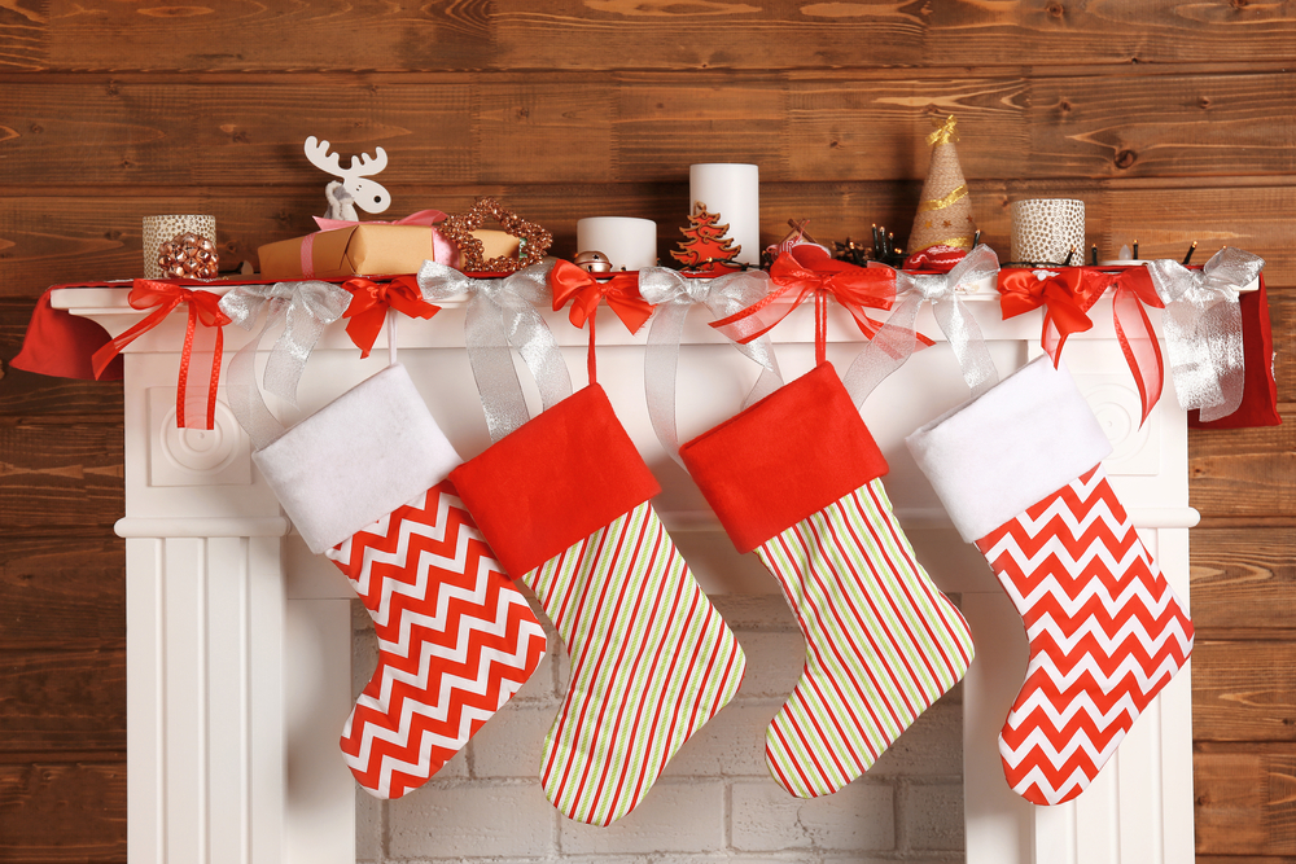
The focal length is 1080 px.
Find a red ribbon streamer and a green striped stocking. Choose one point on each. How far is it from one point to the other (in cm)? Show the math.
Red ribbon streamer: pixel (822, 286), depth ~ 106.5 cm
Green striped stocking: pixel (603, 602), depth ~ 106.6 cm
Difference across the image ~ 38.0 cm
Depth difference = 106.6 - 106.5 = 0.1 cm
Distance = sqrt(difference across the image**2 + depth difference**2) = sqrt(38.0**2 + 0.1**2) = 38.0 cm
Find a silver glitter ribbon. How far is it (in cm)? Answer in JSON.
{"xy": [673, 329], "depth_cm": 107.4}
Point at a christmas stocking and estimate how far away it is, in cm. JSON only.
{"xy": [1056, 574], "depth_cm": 106.5}
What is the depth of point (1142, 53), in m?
1.321
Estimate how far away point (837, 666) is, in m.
1.079
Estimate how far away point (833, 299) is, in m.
1.092
